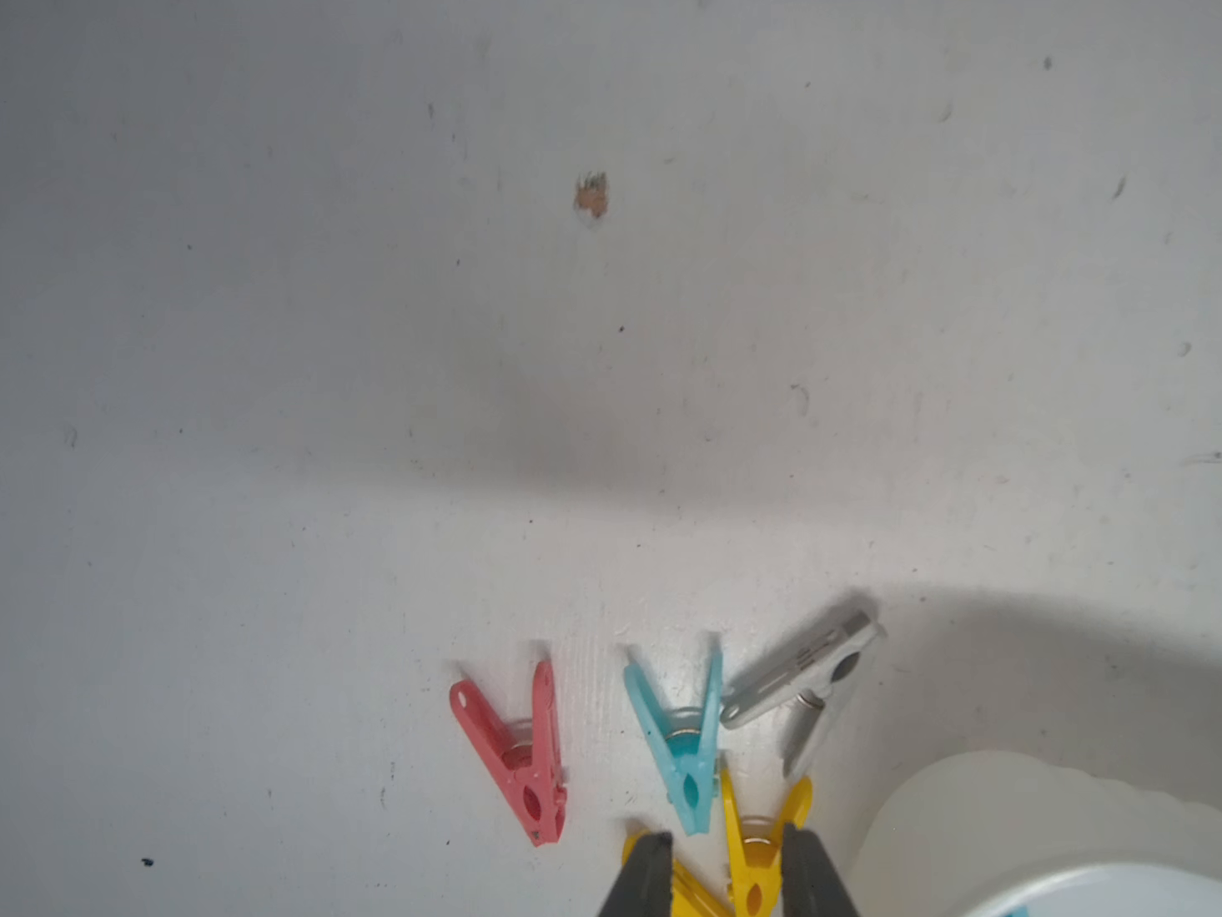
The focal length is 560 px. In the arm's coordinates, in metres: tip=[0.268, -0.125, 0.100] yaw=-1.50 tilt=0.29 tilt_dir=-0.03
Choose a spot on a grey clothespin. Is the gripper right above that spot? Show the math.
Grey clothespin: pixel (794, 675)
Spot straight below the gripper: (676, 631)
Gap right in the image ≈ 0.038 m
Gap up in the image ≈ -0.013 m
Image right, in the arm's axes = (cos(yaw), sin(yaw)) = (cos(-1.50), sin(-1.50)) = (0.071, -0.997)
Image up, in the arm's axes = (-sin(yaw), cos(yaw)) = (0.997, 0.071)
Move = gap right × image right + gap up × image up = 0.038 × (0.071, -0.997) + (-0.013) × (0.997, 0.071) = (-0.010, -0.039) m
Goal = tip + move = (0.268, -0.125) + (-0.010, -0.039) = (0.258, -0.164) m
Length of the move = √((-0.010)² + (-0.039)²) = 0.040 m
Lined up (within 0.02 m)? 0.040 ≥ 0.02, so no
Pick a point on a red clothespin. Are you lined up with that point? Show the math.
Red clothespin: pixel (514, 753)
Spot straight below the gripper: (676, 631)
Gap right in the image ≈ -0.053 m
Gap up in the image ≈ -0.038 m
Image right, in the arm's axes = (cos(yaw), sin(yaw)) = (cos(-1.50), sin(-1.50)) = (0.071, -0.997)
Image up, in the arm's axes = (-sin(yaw), cos(yaw)) = (0.997, 0.071)
Move = gap right × image right + gap up × image up = -0.053 × (0.071, -0.997) + (-0.038) × (0.997, 0.071) = (-0.042, 0.050) m
Goal = tip + move = (0.268, -0.125) + (-0.042, 0.050) = (0.226, -0.075) m
Length of the move = √((-0.042)² + 0.050²) = 0.065 m
Lined up (within 0.02 m)? 0.065 ≥ 0.02, so no
